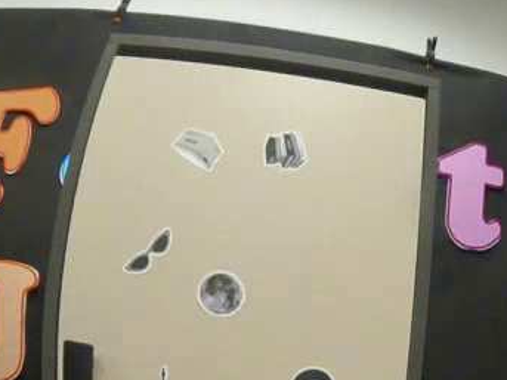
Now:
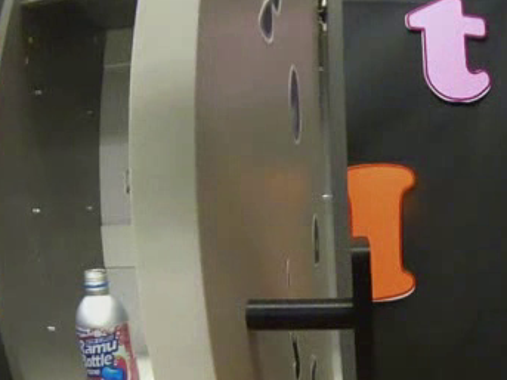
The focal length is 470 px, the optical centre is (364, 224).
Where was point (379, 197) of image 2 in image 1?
hidden
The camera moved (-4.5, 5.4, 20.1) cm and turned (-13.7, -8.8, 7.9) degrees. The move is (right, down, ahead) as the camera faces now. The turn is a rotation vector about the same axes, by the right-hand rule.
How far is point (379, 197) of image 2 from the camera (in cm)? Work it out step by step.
In image 1: hidden, so can't triangulate
Depth by eye ≈ 87.3 cm
